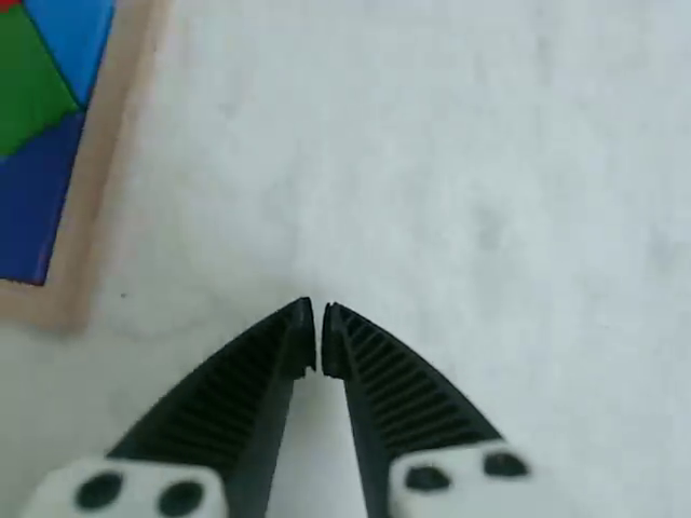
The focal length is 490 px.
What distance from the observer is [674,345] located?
122mm

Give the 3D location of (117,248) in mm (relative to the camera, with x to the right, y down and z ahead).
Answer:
(-66, -3, 134)

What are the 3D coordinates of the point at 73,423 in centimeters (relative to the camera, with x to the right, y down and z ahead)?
(-7.6, 4.4, 13.0)

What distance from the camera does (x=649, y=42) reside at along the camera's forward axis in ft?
0.427

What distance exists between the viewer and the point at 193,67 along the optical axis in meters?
0.137

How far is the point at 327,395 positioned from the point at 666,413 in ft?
0.277

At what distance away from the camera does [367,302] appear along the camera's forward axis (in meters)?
0.128

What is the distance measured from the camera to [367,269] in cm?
12.9

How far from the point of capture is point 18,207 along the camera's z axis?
12.8 cm

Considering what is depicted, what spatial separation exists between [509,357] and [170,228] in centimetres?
9.6

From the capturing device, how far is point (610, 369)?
0.401ft

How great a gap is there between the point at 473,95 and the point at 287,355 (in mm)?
84

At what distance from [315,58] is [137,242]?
70 millimetres

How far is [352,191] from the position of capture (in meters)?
0.131

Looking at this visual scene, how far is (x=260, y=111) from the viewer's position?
135 millimetres

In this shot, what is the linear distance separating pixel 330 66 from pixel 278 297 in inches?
2.56

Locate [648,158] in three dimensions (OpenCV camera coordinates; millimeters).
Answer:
(75, -26, 127)

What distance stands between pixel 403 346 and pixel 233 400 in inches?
1.52
